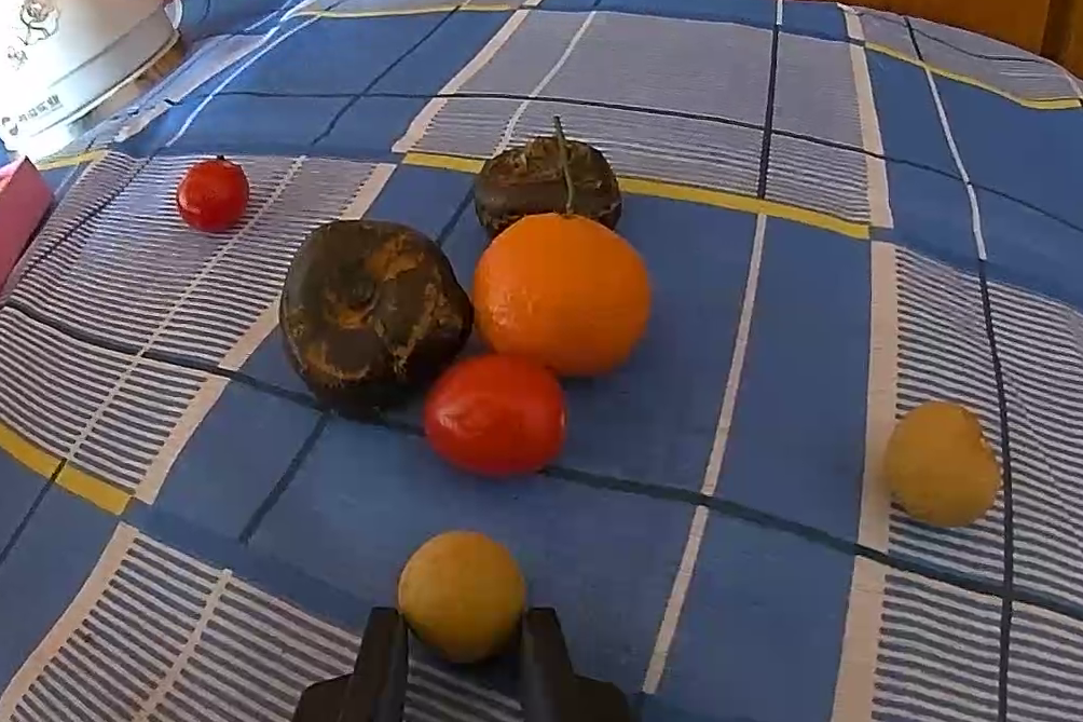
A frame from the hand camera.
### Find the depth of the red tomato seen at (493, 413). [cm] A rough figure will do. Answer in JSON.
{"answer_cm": 14}

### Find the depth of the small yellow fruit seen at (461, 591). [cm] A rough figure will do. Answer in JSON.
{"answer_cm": 11}

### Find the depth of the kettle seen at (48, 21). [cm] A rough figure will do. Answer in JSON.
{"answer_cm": 28}

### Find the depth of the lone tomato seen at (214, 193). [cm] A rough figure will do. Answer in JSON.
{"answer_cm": 22}

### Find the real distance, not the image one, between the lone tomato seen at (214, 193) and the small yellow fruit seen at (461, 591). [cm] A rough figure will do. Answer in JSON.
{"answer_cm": 18}

